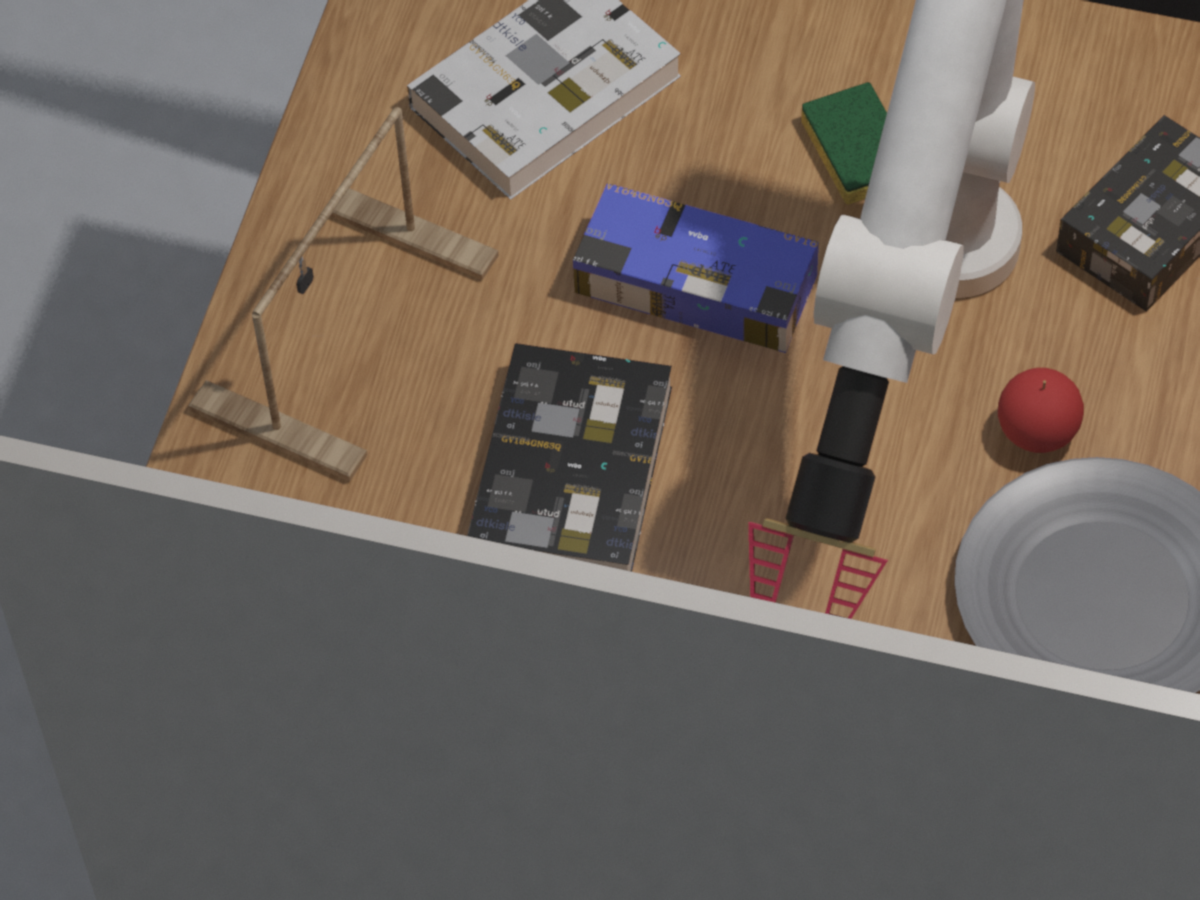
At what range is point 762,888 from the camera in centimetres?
294.3

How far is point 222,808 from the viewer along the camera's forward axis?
10.125 ft

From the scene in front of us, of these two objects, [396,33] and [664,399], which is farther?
[396,33]

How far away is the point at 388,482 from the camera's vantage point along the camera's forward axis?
3138mm

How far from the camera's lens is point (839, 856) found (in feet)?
9.381

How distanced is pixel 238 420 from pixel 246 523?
0.508 meters

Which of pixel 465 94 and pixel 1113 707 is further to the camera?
pixel 465 94

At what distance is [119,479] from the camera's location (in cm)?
266.9

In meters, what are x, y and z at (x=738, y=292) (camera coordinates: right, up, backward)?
(0.119, 0.135, -3.171)

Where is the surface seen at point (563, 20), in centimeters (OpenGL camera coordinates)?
(-3.3, 39.1, -336.0)

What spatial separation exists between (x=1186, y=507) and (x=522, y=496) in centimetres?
55.5

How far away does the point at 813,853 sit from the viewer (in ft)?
9.406

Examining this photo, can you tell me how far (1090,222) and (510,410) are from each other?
532 millimetres

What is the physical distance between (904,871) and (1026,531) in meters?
0.369

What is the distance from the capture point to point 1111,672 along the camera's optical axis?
3015 millimetres

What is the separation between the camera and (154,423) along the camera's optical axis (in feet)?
13.286

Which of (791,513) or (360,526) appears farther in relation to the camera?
(791,513)
